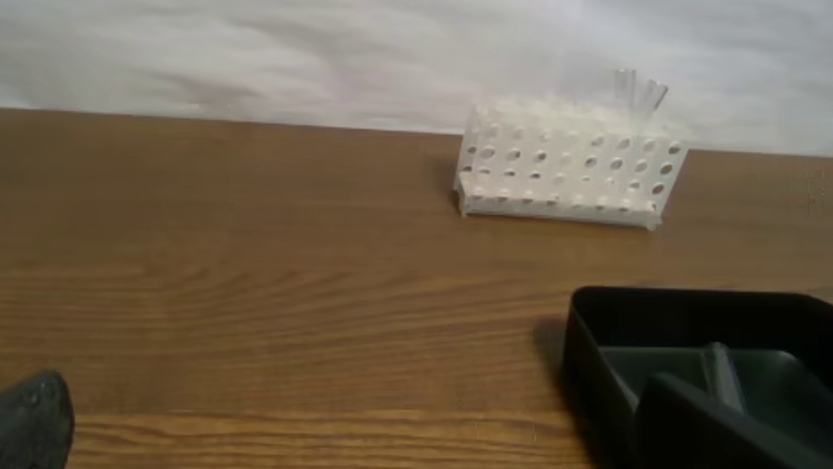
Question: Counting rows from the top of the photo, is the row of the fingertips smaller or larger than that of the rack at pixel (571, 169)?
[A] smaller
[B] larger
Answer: B

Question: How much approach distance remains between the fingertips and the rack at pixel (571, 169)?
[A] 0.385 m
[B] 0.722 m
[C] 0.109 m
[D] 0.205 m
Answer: A

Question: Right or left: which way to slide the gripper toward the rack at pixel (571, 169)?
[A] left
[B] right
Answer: B

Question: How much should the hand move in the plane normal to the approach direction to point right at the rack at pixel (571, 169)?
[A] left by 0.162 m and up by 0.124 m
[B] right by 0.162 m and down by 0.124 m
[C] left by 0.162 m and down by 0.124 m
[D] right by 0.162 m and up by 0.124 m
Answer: B

